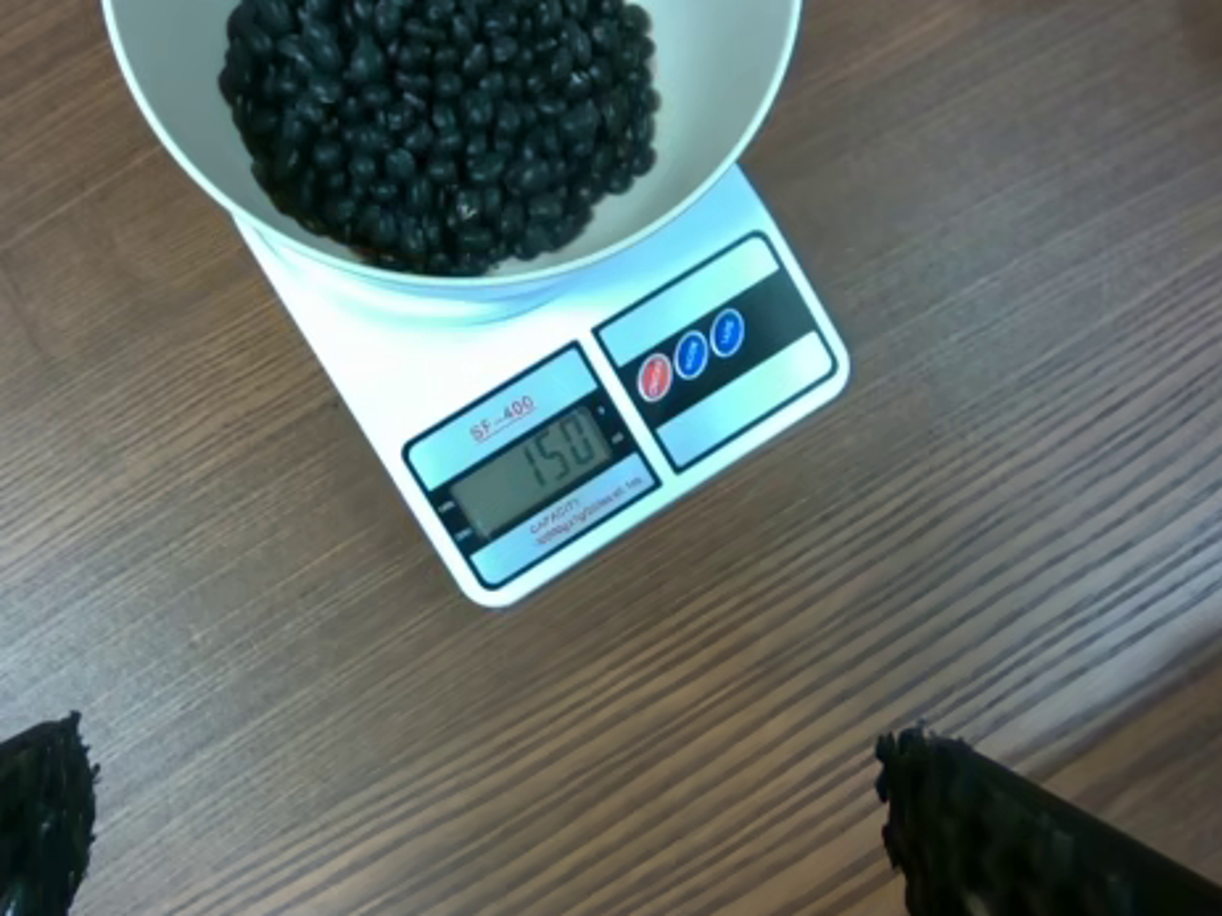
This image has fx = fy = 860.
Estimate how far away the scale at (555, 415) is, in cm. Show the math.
True span ≈ 15.1 cm
Opposite edges: (364, 429), (754, 190)
Apparent span = √((754 - 364)² + (429 - 190)²) = 457 px
Depth = focal length · true span / apparent span = 860 · 15.1 / 457 = 28.4 cm
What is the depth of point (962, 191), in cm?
31.3
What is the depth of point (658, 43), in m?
0.265
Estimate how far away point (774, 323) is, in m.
0.285
